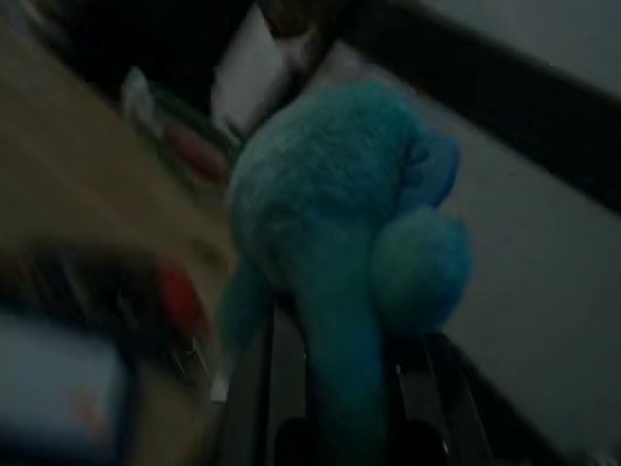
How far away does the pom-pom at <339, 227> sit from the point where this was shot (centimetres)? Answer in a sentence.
Relative to the camera, the pom-pom at <339, 227> sits at a depth of 8.4 centimetres.
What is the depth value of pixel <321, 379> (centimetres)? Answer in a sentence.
From the viewpoint of this photo, pixel <321, 379> is 7.4 centimetres away.
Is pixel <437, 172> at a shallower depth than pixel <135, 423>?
Yes
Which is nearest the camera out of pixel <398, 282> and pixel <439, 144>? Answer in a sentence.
Weighing pixel <398, 282> against pixel <439, 144> for camera distance, the nearer is pixel <398, 282>.
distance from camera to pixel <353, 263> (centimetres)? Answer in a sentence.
From the viewpoint of this photo, pixel <353, 263> is 8.1 centimetres away.
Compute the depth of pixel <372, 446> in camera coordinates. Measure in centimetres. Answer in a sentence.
Relative to the camera, pixel <372, 446> sits at a depth of 7.1 centimetres.
